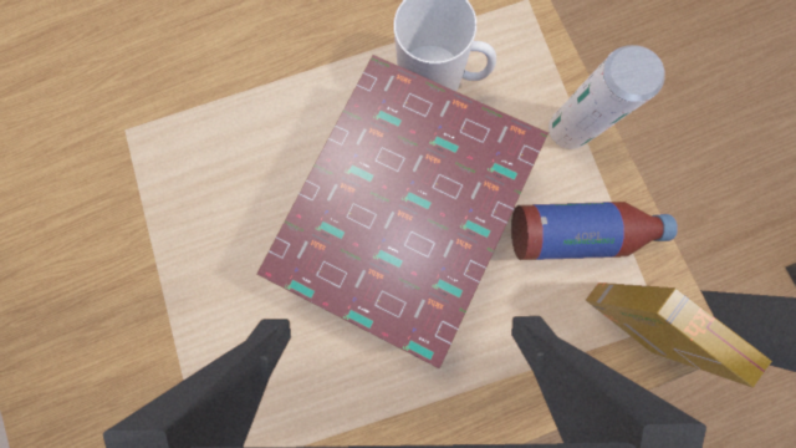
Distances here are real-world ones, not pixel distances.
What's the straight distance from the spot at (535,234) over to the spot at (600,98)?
0.140m
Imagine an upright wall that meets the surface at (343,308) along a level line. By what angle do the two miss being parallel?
90°
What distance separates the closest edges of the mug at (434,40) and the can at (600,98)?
0.088m
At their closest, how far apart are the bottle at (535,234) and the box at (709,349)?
0.028m
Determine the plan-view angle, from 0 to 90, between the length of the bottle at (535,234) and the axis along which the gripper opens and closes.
1°
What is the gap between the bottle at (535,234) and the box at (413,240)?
0.013m
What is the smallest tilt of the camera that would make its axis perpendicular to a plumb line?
83°
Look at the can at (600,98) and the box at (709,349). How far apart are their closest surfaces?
0.162m
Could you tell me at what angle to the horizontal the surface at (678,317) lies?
1°
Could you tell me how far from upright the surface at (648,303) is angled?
0°
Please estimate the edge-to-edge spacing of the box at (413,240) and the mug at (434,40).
0.011m
